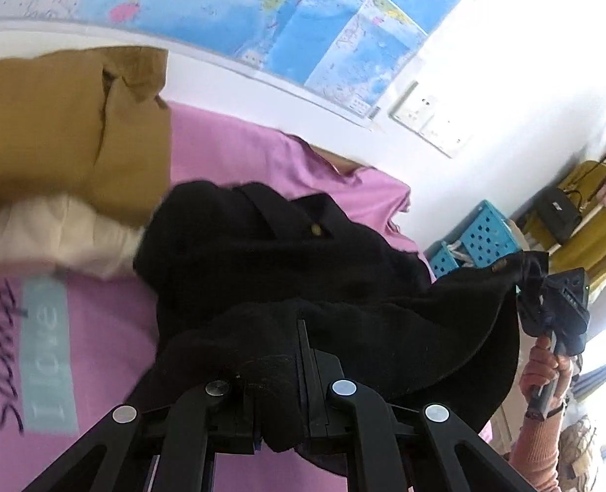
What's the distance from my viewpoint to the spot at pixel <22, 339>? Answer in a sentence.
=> The z-distance from the camera to the spot at pixel <22, 339> is 16.1 cm.
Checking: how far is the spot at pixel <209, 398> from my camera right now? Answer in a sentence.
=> The range from the camera to the spot at pixel <209, 398> is 7.2 cm.
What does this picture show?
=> A black gripper is holding dark fabric over a pink-covered bed beside a white wall, while a hand at the right holds another black device that also has hold of the fabric.
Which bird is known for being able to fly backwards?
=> The hummingbird
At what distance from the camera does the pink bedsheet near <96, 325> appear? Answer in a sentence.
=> The camera's distance to the pink bedsheet near <96, 325> comes out to 21.2 cm.
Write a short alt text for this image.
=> Black clothing being handled with grippers on a bed with a pink cover.
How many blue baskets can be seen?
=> One
